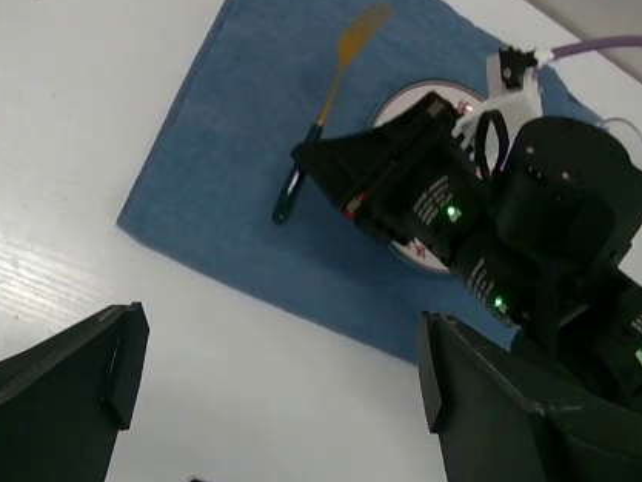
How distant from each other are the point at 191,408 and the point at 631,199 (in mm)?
357

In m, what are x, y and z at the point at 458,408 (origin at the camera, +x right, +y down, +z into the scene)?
(0.028, 0.034, 0.123)

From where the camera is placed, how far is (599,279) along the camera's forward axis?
328mm

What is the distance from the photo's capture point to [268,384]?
0.519 m

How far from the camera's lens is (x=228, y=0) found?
54.2cm

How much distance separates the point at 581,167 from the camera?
0.293 m

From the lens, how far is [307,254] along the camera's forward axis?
54.3cm

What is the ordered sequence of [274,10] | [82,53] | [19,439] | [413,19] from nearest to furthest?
[19,439], [82,53], [274,10], [413,19]

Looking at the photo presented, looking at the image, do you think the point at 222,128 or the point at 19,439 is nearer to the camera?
the point at 19,439

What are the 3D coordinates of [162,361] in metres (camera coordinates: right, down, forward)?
(-0.128, 0.097, 0.482)

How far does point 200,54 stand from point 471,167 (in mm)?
263

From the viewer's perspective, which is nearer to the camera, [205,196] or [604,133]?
[604,133]

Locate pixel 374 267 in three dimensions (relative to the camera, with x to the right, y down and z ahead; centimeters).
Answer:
(5.0, 2.5, 57.3)

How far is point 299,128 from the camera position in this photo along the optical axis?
554 mm

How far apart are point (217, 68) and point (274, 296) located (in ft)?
0.669

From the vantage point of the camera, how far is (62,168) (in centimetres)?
46.6

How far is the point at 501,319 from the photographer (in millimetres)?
359

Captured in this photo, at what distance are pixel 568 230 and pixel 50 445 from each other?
0.268 meters

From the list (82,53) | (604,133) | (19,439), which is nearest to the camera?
(19,439)

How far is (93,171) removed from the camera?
477 millimetres

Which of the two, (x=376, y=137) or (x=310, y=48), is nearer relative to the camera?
(x=376, y=137)

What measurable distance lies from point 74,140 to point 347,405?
32.6 cm

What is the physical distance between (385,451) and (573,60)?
50.9 cm
